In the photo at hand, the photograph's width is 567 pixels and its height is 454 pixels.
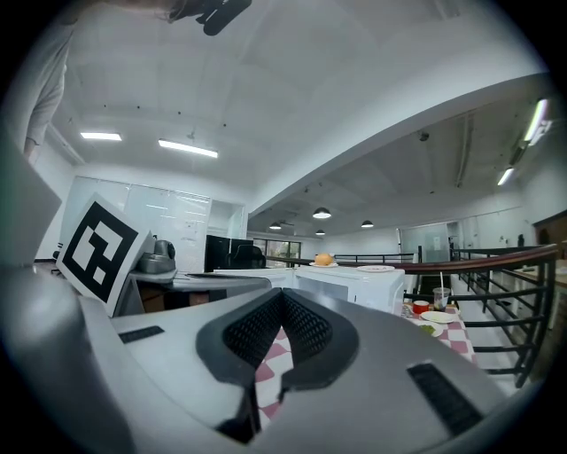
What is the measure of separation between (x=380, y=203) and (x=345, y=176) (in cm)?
225.6

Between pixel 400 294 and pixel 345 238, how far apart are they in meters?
5.794

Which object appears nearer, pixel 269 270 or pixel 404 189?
pixel 269 270

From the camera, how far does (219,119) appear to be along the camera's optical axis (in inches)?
89.03

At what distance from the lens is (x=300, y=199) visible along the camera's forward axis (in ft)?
15.240

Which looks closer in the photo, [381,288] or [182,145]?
[381,288]

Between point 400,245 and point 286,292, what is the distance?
19.439 feet

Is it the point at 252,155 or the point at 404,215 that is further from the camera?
the point at 404,215

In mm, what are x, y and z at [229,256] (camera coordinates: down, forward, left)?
(360, 1455, 624)

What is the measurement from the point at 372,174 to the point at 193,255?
16.852 ft

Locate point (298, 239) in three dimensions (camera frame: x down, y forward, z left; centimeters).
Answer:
(64.8, 594.9, -62.8)

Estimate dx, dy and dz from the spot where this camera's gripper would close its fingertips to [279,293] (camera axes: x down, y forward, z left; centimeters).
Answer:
(-0.1, -0.9, -0.3)

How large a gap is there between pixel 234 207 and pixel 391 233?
564.5 centimetres

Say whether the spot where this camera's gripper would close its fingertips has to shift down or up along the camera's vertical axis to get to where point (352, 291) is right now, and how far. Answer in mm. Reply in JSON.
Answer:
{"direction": "down", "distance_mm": 161}

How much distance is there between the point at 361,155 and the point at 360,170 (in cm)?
222.2

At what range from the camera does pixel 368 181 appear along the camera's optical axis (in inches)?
134.62

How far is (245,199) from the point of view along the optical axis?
3707 millimetres

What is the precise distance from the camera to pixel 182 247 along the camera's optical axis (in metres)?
2.820

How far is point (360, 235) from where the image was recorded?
17.382ft

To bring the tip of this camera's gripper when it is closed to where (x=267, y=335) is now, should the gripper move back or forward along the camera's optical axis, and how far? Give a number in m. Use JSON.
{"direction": "back", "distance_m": 0.026}

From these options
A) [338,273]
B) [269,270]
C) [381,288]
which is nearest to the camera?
[381,288]

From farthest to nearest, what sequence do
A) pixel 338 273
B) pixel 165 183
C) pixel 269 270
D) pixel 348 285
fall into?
pixel 165 183
pixel 269 270
pixel 338 273
pixel 348 285

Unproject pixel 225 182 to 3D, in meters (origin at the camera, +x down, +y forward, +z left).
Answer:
(-1.216, 3.487, 1.649)

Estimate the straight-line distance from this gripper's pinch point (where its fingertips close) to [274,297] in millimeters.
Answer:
14

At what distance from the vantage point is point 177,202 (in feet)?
9.449

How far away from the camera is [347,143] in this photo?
1.252 m

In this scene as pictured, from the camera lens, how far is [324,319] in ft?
0.204
